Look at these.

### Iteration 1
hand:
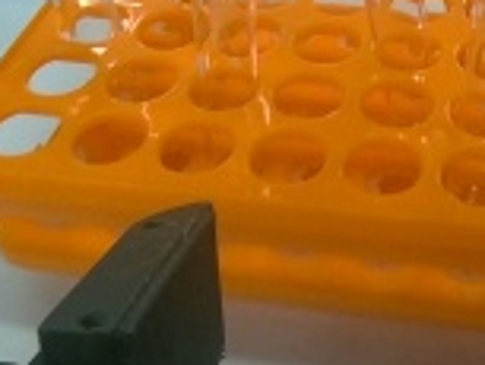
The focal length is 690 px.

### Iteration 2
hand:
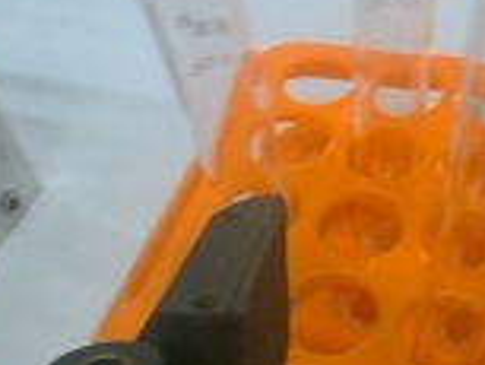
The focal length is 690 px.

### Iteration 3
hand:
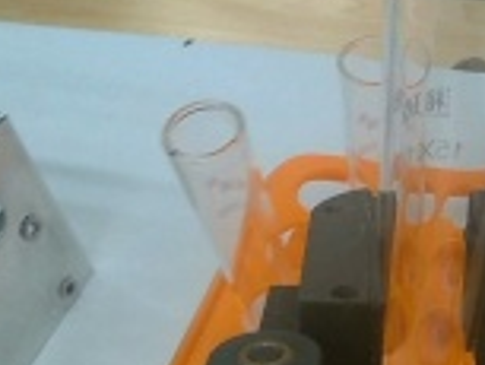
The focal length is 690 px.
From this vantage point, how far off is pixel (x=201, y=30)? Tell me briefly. Approximately 43.0cm.
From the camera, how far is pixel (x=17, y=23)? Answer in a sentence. The camera is 43.1cm from pixel (x=17, y=23).
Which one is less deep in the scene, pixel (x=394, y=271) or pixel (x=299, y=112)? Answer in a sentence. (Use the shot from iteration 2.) Pretty sure it's pixel (x=394, y=271).
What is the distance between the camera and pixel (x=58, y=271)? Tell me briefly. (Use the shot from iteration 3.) Estimated at 25.4cm.
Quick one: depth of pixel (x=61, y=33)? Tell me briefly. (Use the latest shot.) Somewhere near 41.3cm.
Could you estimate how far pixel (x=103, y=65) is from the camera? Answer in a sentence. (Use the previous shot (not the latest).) The camera is 28.6cm from pixel (x=103, y=65).
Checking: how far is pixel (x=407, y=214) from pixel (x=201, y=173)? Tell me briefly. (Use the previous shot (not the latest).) Somewhere around 4.8cm.
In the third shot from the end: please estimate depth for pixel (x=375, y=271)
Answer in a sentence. It's 16.4cm away.
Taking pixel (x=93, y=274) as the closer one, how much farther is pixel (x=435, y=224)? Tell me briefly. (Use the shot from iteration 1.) Close to 5.7cm.
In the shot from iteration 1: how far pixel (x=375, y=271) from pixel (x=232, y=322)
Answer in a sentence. That's roughly 4.8cm.
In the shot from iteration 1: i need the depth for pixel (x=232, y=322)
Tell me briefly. Close to 19.2cm.
